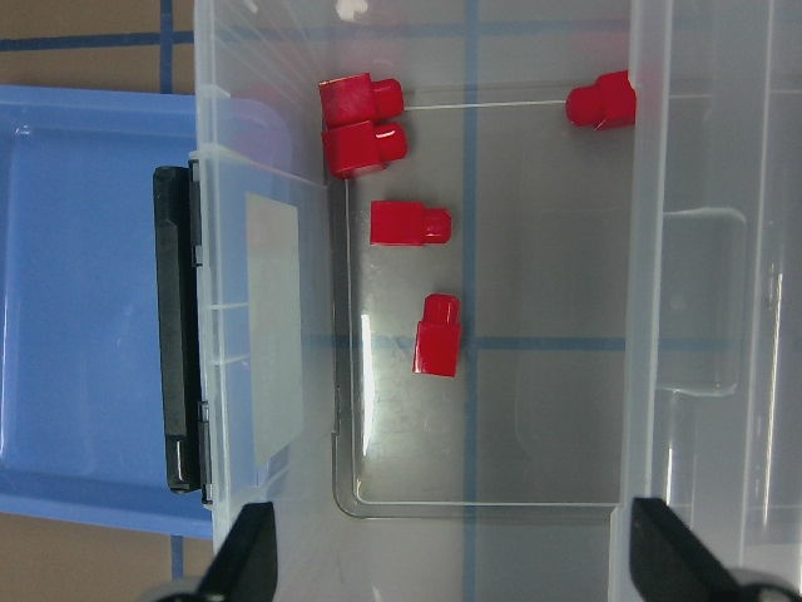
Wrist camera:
Find any blocks and give the pixel. Write None for anything that's not in the picture. -> (411,223)
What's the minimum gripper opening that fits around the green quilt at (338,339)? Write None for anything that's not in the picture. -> None
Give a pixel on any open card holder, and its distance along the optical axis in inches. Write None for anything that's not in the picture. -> None
